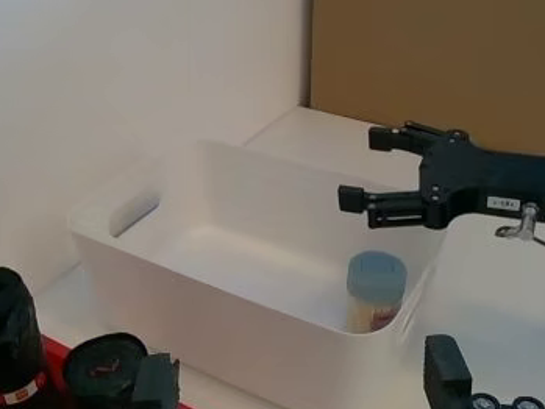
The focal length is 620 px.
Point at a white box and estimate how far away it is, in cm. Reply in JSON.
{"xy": [217, 248], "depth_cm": 66.7}
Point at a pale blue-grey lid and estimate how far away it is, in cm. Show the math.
Pixel: (377, 273)
Edges: (349, 274), (405, 281)
Span in pixels = sqrt((405 - 349)^2 + (281 - 274)^2) = 56 px
Actual span: about 4.5 cm
Depth = focal length * actual span / span in pixels = 620 * 4.5 / 56 = 49.8 cm
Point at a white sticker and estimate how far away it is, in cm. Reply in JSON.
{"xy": [506, 203], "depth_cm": 41.0}
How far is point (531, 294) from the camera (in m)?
0.604
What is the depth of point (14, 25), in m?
0.513
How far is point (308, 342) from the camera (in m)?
0.426
